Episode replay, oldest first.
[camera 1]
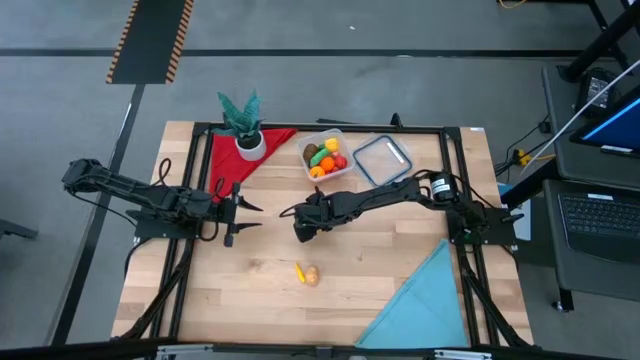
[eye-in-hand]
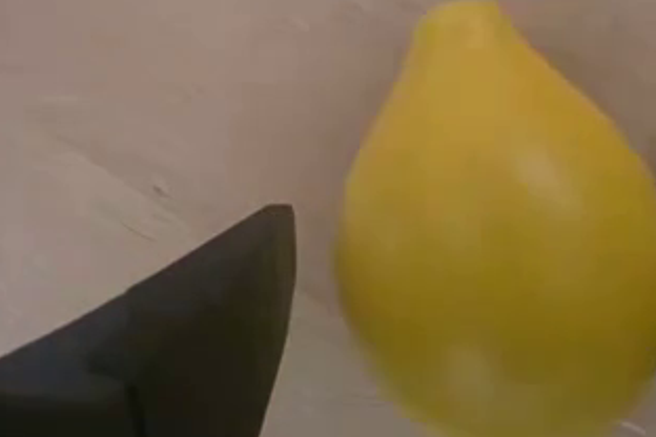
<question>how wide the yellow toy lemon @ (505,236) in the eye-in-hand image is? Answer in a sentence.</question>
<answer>The yellow toy lemon @ (505,236) in the eye-in-hand image measures 1.9 inches across.</answer>
